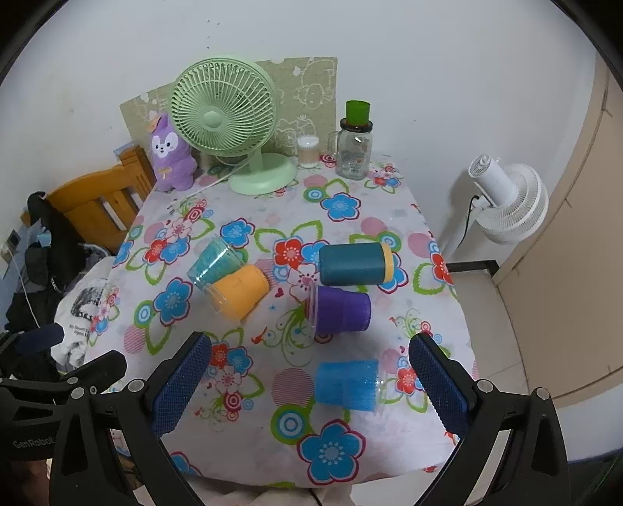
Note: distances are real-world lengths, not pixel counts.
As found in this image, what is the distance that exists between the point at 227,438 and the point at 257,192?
1.591 ft

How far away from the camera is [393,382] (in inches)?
11.31

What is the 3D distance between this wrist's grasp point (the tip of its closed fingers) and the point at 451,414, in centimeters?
8.5

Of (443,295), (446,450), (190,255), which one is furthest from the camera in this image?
(190,255)

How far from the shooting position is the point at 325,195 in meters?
0.512

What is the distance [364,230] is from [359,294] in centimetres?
17.9

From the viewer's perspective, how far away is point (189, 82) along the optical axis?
0.274 meters

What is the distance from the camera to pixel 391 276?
0.344 m

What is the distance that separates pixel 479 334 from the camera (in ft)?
3.295

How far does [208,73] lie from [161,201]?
15.53 inches

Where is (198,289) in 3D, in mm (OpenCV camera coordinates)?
(-193, 41, 385)

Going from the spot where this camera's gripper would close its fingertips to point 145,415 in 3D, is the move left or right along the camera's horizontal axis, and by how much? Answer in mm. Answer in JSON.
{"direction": "left", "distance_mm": 55}

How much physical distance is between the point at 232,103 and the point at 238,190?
24.3cm

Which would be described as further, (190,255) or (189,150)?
(189,150)

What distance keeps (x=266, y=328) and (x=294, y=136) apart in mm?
503

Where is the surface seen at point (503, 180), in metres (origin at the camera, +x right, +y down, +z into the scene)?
(0.552, -0.243, 0.484)

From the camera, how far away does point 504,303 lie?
1.072m

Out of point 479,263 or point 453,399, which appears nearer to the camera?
point 453,399

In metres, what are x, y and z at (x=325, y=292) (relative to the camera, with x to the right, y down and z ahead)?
(0.020, 0.033, 0.298)

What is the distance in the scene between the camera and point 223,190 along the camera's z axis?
54.6 cm

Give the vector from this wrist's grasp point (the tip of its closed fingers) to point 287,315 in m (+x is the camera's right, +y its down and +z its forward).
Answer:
(-0.034, 0.037, 0.226)

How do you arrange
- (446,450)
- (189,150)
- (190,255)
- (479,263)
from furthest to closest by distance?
1. (479,263)
2. (189,150)
3. (190,255)
4. (446,450)

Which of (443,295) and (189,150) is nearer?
(443,295)

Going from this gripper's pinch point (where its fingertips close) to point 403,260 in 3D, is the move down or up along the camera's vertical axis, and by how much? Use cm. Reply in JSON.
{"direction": "up", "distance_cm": 4.7}

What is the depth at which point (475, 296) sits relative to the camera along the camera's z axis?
112.7cm

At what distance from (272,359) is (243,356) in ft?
0.140

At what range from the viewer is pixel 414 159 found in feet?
2.115
